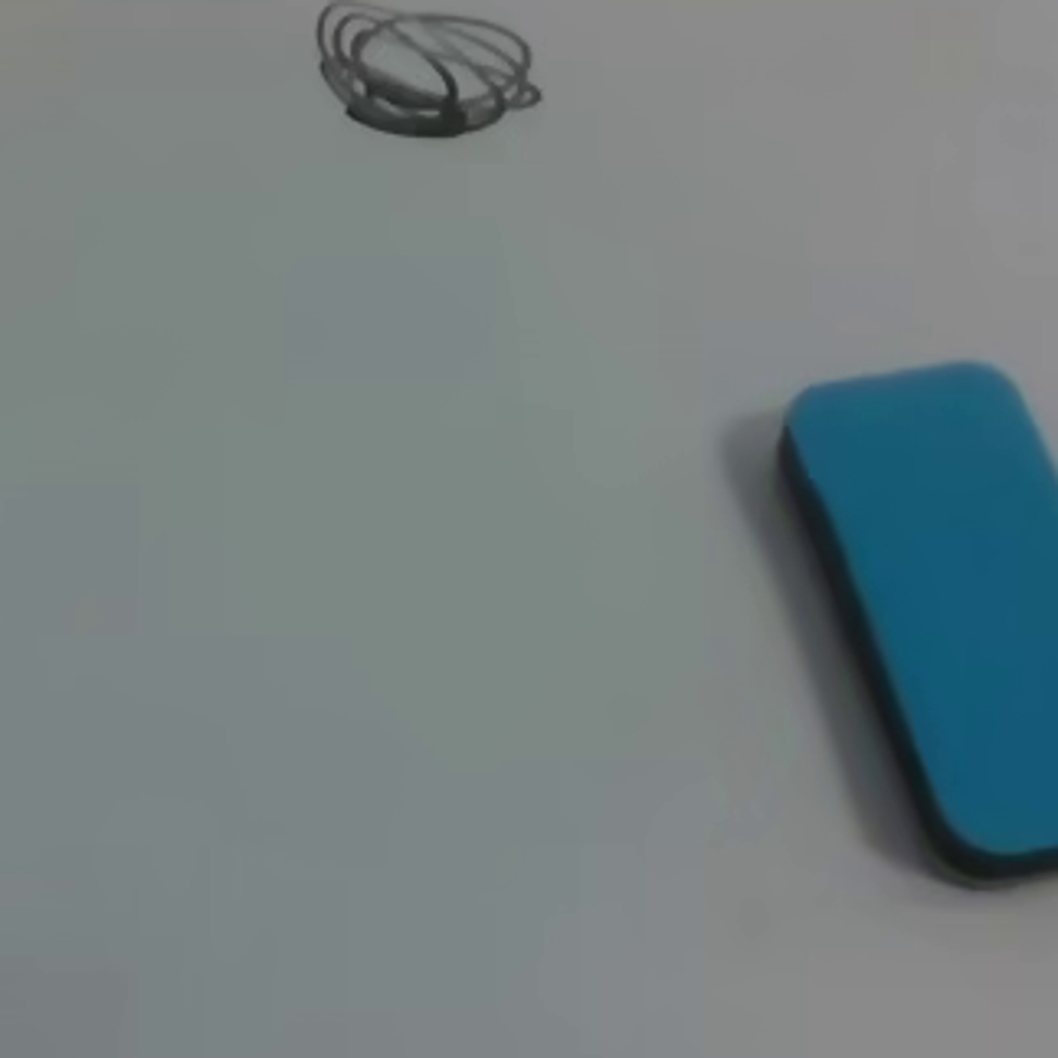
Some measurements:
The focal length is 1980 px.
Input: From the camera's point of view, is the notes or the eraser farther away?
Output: notes
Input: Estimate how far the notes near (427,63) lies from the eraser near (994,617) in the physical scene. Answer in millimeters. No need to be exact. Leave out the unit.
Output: 232
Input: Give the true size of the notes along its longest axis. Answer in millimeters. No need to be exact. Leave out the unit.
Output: 64
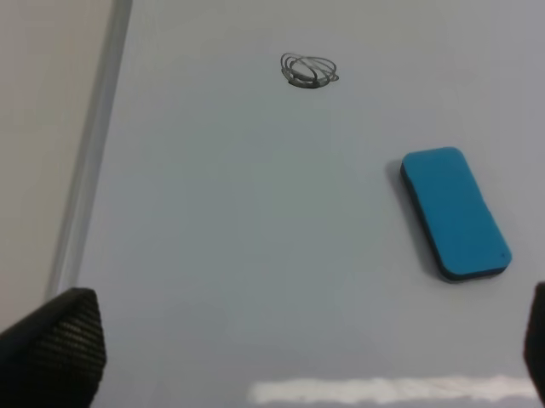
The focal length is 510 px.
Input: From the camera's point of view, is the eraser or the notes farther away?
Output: notes
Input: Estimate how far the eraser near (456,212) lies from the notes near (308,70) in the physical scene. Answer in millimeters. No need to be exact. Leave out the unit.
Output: 231
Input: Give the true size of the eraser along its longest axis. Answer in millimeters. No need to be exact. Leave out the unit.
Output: 128
